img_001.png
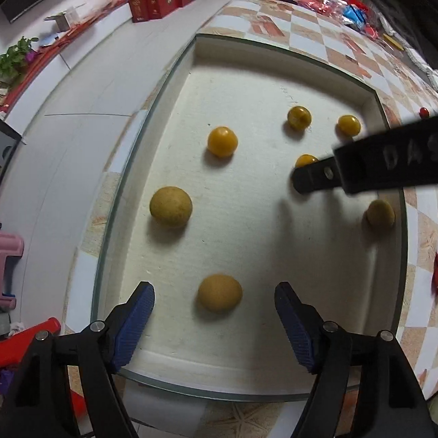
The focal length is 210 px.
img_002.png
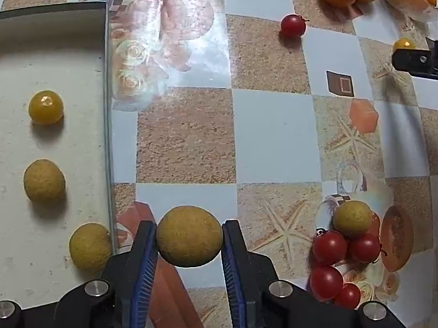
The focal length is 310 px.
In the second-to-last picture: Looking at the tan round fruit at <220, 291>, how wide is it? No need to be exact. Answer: ~0.03 metres
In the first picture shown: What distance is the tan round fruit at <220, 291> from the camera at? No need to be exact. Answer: ~0.11 metres
